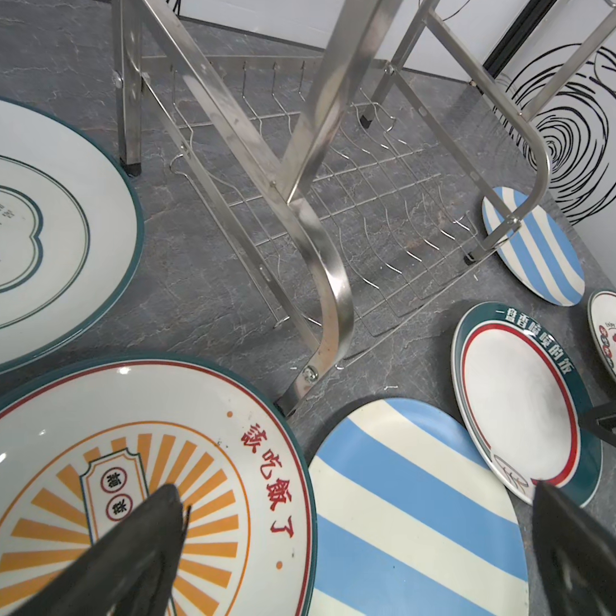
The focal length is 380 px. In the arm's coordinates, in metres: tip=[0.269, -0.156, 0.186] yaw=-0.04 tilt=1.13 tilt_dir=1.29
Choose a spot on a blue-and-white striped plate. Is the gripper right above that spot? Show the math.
Blue-and-white striped plate: pixel (420, 542)
Spot straight below the gripper: (221, 539)
Gap right in the picture ≈ 0.148 m
Gap up in the picture ≈ 0.000 m
Picture right, in the arm's axes = (cos(yaw), sin(yaw)) = (cos(-0.04), sin(-0.04)) = (0.999, -0.040)
Picture up, in the arm's axes = (-sin(yaw), cos(yaw)) = (0.040, 0.999)
Move = gap right * picture right + gap up * picture up = 0.148 * (0.999, -0.040) + 0.000 * (0.040, 0.999) = (0.148, -0.006) m
New position = tip + move = (0.269, -0.156) + (0.148, -0.006) = (0.417, -0.162) m
Distance to move = sqrt(0.148^2 + (-0.006)^2) = 0.148 m
Lined up (within 0.02 m)? 0.148 >= 0.02, so no
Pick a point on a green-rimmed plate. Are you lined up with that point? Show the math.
Green-rimmed plate: pixel (517, 382)
Spot straight below the gripper: (221, 539)
Gap right in the picture ≈ 0.294 m
Gap up in the picture ≈ 0.142 m
Picture right, in the arm's axes = (cos(yaw), sin(yaw)) = (cos(-0.04), sin(-0.04)) = (0.999, -0.040)
Picture up, in the arm's axes = (-sin(yaw), cos(yaw)) = (0.040, 0.999)
Move = gap right * picture right + gap up * picture up = 0.294 * (0.999, -0.040) + 0.142 * (0.040, 0.999) = (0.299, 0.130) m
New position = tip + move = (0.269, -0.156) + (0.299, 0.130) = (0.568, -0.026) m
Distance to move = sqrt(0.299^2 + 0.130^2) = 0.326 m
Lined up (within 0.02 m)? 0.326 >= 0.02, so no
